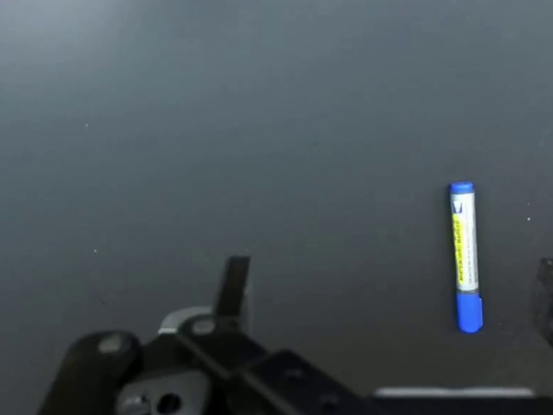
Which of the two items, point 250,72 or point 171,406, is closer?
point 171,406

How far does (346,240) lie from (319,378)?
1.195 ft

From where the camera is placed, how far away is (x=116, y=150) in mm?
460

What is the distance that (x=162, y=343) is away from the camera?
0.385 feet

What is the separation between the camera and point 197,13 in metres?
0.427

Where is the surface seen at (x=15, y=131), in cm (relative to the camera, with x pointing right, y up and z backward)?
(-22.6, 6.6, -46.8)

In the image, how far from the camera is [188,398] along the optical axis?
0.378ft

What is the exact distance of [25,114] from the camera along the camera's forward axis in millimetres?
463

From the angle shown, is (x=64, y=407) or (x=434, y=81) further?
(x=434, y=81)

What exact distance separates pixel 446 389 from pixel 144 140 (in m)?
0.348

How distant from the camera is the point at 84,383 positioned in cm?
9.6

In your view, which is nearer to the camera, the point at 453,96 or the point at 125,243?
the point at 453,96

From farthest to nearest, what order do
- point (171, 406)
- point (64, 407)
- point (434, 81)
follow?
point (434, 81)
point (171, 406)
point (64, 407)

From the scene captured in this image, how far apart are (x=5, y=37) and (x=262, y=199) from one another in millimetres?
253

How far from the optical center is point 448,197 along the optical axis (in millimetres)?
431

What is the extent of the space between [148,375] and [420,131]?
0.359 metres

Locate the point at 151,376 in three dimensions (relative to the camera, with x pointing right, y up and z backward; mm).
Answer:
(-26, -35, -110)

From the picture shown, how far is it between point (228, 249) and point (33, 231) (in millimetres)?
179

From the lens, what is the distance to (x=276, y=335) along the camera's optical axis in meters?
0.479

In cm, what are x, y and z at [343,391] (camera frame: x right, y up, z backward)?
(1.1, -3.1, -8.7)

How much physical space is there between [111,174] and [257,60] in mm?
161

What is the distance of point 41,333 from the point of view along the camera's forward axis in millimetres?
510

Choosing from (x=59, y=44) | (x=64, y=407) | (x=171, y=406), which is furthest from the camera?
(x=59, y=44)
